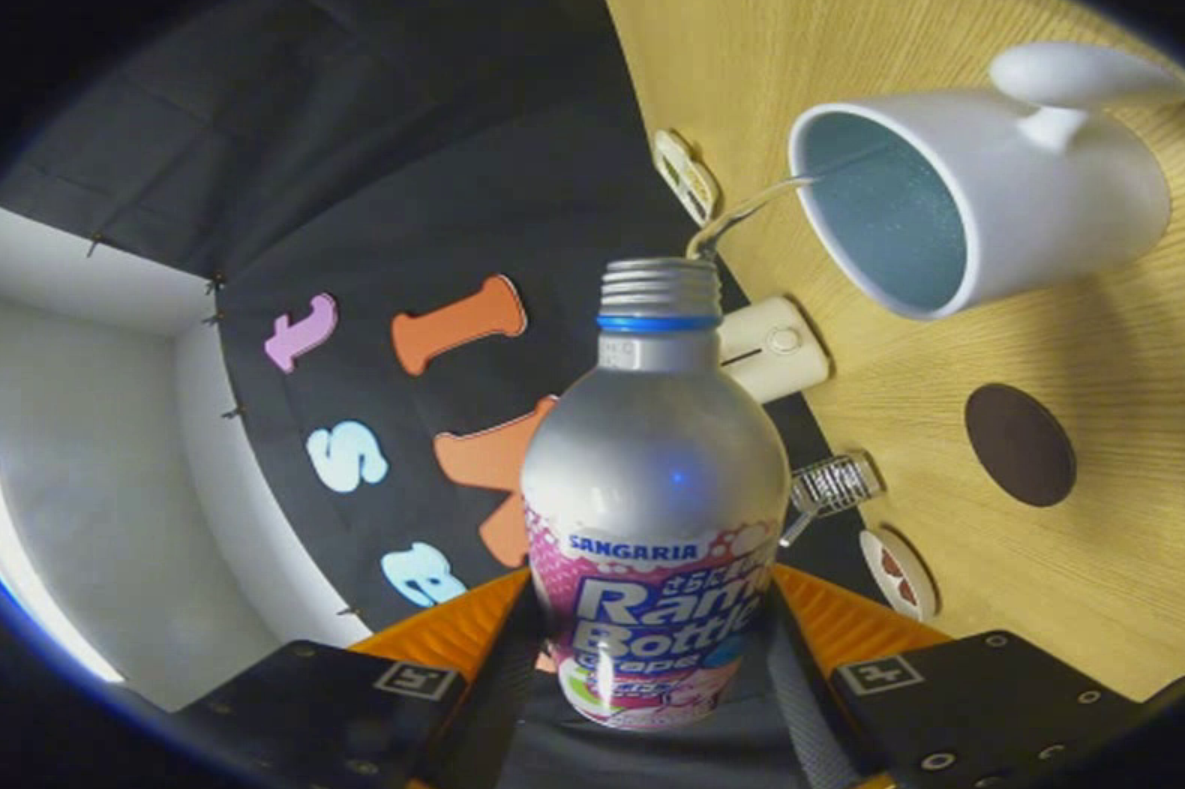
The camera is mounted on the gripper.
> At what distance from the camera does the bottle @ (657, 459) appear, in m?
0.09m.
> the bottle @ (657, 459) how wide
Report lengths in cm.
6cm.
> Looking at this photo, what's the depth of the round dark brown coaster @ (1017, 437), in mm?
224mm.
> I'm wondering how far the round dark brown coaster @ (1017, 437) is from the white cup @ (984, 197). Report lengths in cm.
22cm.
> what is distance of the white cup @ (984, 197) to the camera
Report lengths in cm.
8cm.
